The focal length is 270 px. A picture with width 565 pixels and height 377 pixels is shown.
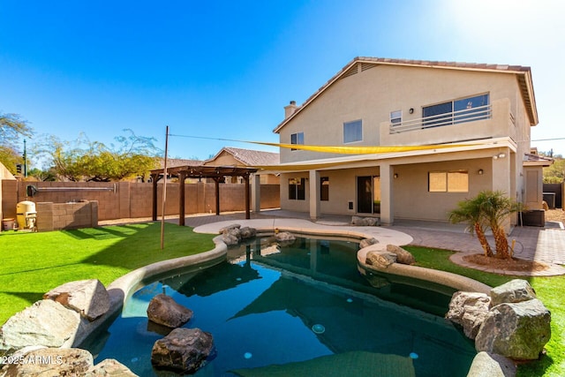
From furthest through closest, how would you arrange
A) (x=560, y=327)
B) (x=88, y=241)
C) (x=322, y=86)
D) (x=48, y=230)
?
(x=322, y=86) → (x=48, y=230) → (x=88, y=241) → (x=560, y=327)

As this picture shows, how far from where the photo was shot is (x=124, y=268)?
6062 mm

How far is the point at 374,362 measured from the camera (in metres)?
3.50

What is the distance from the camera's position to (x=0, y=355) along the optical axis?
9.52 ft

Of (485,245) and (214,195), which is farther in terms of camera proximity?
(214,195)

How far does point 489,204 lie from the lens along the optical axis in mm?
6410

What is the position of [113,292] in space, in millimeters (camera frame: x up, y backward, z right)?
(-1871, -4832, -3036)

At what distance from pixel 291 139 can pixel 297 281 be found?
1287 cm

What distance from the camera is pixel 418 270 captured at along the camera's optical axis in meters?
6.07

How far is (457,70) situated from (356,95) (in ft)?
15.6

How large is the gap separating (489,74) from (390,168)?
515 centimetres

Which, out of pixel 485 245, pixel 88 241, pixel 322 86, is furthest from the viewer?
pixel 322 86

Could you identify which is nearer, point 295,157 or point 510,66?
point 510,66

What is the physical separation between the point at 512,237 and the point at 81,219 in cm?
1666

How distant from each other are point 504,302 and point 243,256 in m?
6.55

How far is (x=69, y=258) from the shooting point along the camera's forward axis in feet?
22.1

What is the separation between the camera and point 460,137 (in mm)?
10445

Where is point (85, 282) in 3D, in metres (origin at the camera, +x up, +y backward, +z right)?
(-1.54, -4.38, -3.21)

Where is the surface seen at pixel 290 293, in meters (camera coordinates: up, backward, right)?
(-2.26, -5.80, 0.18)

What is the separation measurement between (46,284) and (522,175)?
19590 mm

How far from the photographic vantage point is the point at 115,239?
9203 millimetres

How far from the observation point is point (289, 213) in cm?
1758

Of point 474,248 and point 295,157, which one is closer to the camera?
point 474,248
